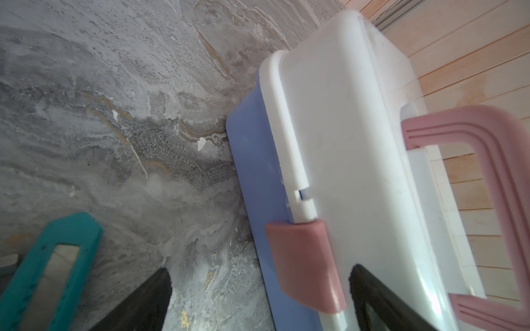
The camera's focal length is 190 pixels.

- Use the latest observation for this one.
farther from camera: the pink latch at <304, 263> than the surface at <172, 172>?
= nope
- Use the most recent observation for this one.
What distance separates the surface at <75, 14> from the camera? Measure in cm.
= 12.9
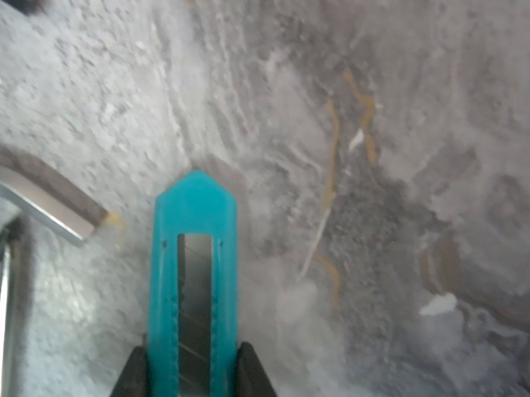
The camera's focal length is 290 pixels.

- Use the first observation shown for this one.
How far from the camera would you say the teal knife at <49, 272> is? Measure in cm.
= 9.5
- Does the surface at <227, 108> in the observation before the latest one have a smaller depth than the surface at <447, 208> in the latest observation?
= nope
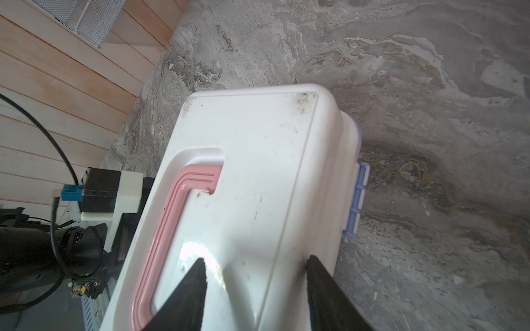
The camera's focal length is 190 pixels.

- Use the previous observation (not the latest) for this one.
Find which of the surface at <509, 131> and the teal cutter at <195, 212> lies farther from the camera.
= surface at <509, 131>
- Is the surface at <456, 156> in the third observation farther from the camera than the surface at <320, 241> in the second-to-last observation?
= yep
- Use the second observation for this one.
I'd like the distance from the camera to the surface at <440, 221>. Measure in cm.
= 11.7
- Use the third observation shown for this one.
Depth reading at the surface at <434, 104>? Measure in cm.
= 17.6
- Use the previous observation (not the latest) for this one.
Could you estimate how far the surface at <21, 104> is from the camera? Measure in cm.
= 7.0
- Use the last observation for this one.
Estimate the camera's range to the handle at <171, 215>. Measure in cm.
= 14.1
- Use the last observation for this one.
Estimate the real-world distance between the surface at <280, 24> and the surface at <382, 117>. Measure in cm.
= 23.6
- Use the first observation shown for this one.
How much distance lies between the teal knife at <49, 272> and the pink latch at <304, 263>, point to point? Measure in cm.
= 13.7
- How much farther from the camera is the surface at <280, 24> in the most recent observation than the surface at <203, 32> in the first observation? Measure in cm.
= 12.9
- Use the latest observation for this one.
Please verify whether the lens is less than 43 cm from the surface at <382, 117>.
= yep
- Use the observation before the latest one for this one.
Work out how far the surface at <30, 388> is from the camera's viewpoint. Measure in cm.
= 8.1
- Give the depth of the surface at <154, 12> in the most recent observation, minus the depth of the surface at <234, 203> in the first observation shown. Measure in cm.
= 40.7
